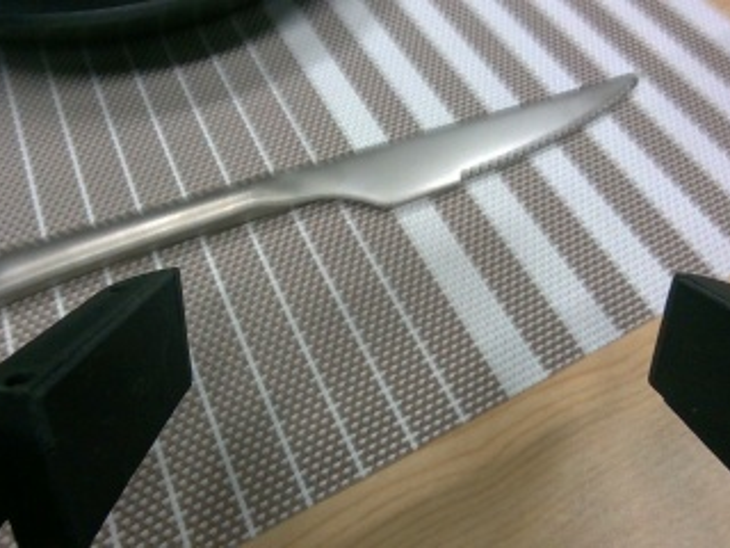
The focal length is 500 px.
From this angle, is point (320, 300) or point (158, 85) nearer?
point (320, 300)

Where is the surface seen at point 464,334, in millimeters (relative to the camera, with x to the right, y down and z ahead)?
(25, 15, 122)

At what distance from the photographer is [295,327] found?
123mm

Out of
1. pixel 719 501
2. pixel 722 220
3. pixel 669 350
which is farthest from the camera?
pixel 722 220

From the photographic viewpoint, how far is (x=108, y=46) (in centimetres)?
16.9

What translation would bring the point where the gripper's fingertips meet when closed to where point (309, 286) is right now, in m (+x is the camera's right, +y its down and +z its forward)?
(-0.026, -0.004, 0.015)

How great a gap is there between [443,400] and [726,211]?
3.94 inches

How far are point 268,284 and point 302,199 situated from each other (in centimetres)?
2.5

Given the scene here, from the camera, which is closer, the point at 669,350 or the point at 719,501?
the point at 669,350

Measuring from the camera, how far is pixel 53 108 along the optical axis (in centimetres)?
15.6

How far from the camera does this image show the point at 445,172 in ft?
0.465

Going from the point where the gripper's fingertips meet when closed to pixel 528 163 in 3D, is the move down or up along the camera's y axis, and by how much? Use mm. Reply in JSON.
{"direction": "up", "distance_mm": 41}

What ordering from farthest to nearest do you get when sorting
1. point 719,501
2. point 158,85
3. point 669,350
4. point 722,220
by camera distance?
point 158,85 > point 722,220 > point 719,501 > point 669,350

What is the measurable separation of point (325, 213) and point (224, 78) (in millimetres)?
64

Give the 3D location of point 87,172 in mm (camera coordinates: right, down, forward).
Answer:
(-81, -30, 145)

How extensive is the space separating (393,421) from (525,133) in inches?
3.71

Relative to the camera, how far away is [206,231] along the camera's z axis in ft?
0.439

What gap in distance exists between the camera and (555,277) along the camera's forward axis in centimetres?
12.9

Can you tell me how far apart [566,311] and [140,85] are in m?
0.147

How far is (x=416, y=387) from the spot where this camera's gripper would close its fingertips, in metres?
0.019

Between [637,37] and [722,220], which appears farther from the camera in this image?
[637,37]

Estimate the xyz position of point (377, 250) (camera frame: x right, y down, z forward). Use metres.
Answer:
(0.003, -0.006, 0.133)

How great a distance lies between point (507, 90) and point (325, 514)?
0.136 meters

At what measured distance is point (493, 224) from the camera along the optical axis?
137 millimetres

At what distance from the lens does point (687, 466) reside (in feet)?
0.353

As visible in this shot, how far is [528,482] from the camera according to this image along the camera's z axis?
4.20 inches

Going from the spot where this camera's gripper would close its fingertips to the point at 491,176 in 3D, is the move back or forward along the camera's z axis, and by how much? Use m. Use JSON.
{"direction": "forward", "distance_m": 0.031}
